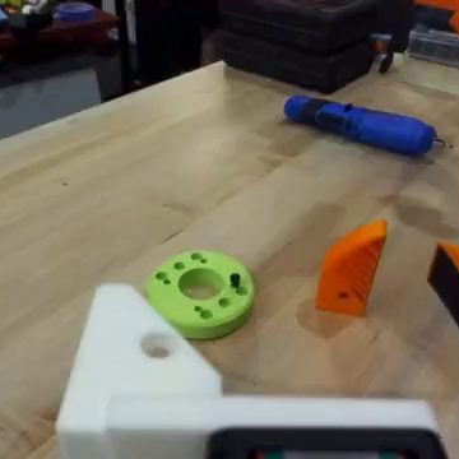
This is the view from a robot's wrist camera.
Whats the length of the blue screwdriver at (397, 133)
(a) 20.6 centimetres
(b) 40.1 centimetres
(a) 20.6 centimetres
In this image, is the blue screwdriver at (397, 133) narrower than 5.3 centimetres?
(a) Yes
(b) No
(a) Yes
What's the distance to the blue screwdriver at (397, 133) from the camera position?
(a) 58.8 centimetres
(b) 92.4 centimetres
(a) 58.8 centimetres
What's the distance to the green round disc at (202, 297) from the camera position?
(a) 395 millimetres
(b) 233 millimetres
(a) 395 millimetres
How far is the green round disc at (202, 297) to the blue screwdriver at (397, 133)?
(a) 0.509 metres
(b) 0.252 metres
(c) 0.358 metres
(c) 0.358 metres
